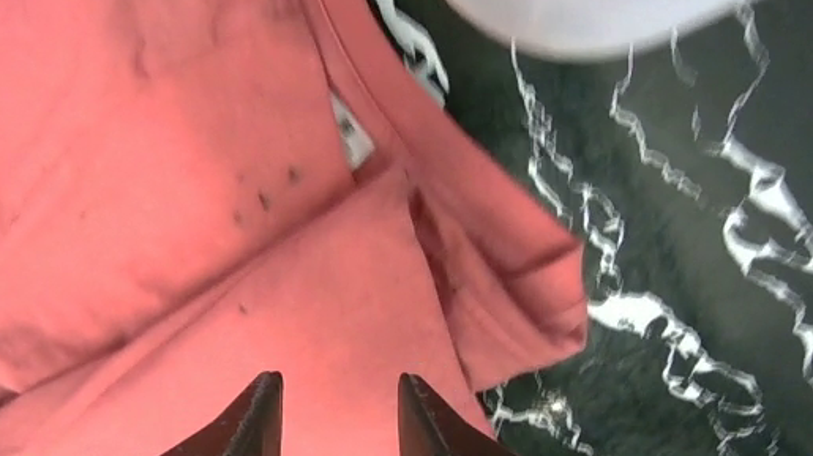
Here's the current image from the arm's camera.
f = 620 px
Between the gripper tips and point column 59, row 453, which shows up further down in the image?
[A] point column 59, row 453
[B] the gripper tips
A
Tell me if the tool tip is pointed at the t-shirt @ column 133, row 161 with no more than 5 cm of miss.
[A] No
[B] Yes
A
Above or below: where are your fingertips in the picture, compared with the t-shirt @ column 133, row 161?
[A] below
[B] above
A
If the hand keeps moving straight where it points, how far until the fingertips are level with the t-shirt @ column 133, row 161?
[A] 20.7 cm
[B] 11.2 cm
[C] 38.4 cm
B
